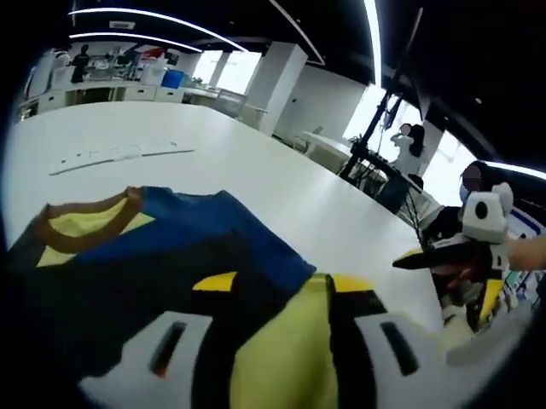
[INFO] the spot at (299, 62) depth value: 144 in
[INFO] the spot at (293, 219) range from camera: 10 in
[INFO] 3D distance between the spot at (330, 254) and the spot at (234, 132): 20 in
